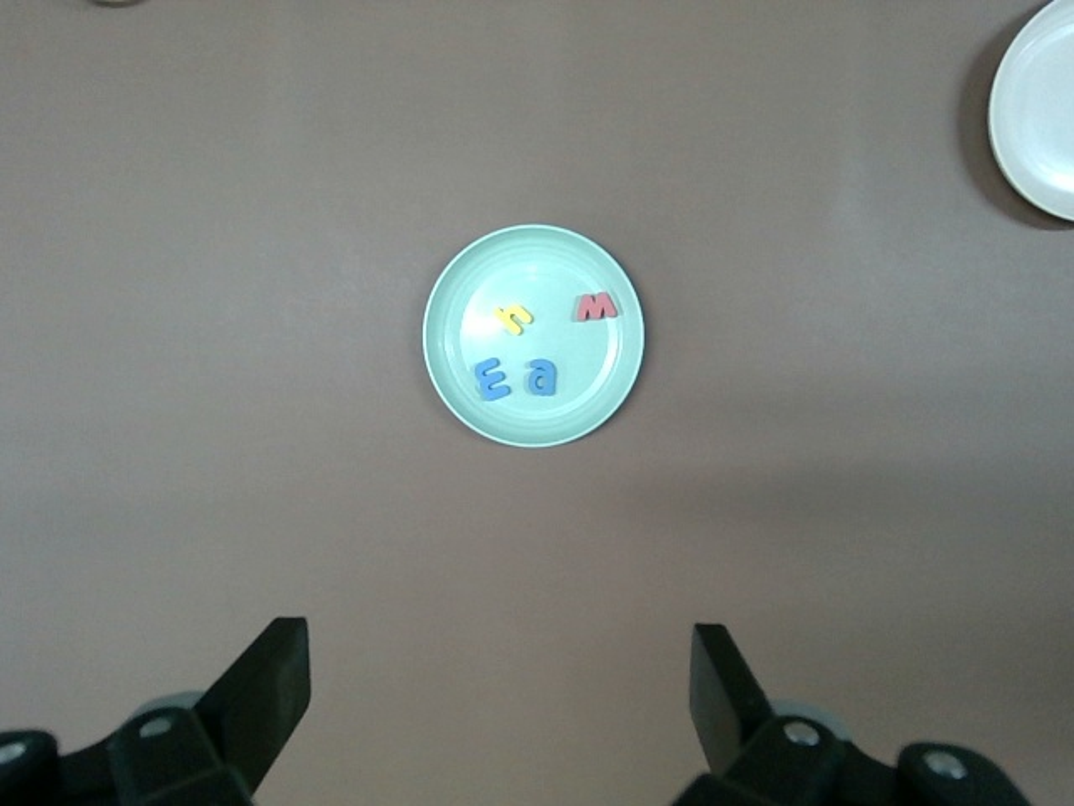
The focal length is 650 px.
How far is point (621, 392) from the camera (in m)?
0.593
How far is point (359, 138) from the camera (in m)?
0.598
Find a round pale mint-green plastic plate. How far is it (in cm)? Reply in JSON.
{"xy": [583, 336], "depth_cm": 60.5}
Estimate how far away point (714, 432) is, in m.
0.614
